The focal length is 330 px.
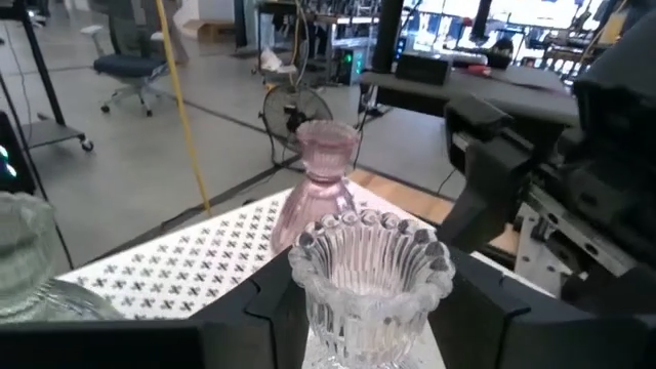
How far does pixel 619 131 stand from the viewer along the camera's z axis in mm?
136

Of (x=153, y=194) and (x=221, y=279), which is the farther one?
(x=153, y=194)

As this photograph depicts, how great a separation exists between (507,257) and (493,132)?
0.331m

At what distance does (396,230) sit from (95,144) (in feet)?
9.699

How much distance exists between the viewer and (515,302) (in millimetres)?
62

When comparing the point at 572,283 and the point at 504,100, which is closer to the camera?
the point at 572,283

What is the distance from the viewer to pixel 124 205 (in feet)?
6.079

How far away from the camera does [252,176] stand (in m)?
2.247

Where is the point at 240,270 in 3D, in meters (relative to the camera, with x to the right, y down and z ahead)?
(-0.061, 0.055, 0.222)

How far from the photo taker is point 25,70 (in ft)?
10.032

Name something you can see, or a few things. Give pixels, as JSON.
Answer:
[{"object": "clear glass holder", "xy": [369, 277]}]

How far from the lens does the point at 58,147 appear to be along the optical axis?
7.669ft

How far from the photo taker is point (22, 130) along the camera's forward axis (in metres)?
2.182

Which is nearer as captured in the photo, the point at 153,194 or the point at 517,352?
the point at 517,352

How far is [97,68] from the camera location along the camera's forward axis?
2.840 m

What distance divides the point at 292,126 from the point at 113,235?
126.4cm

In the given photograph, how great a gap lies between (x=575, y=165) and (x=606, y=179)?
0.014 m

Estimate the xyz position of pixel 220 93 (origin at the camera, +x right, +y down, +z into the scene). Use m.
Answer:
(-1.223, -1.048, 3.686)
